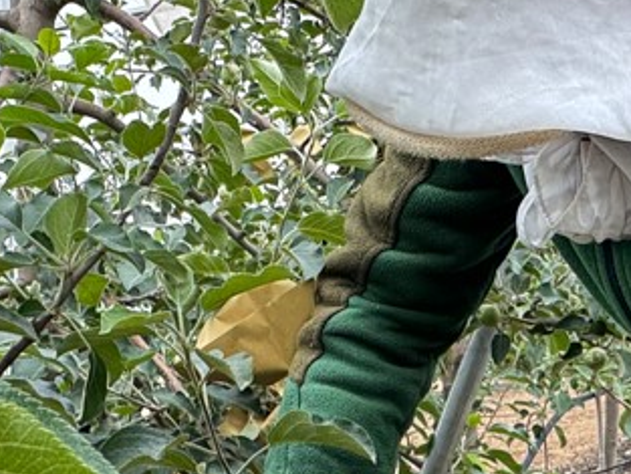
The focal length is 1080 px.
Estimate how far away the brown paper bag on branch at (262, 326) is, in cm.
129.0
